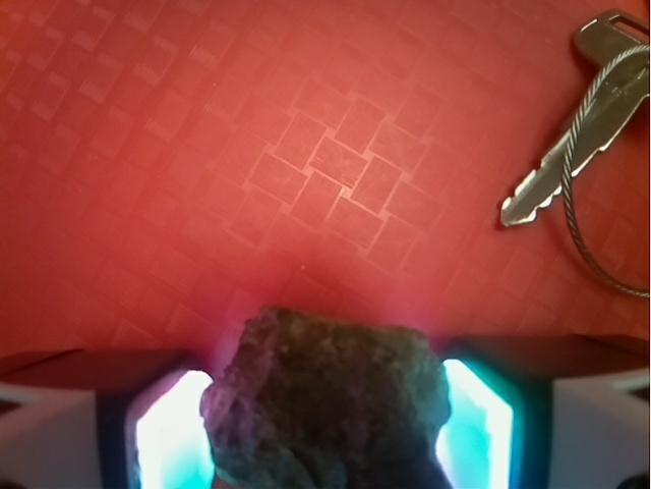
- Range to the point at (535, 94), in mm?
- 64 millimeters
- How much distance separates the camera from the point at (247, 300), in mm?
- 64 millimeters
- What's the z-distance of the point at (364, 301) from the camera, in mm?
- 64 millimeters
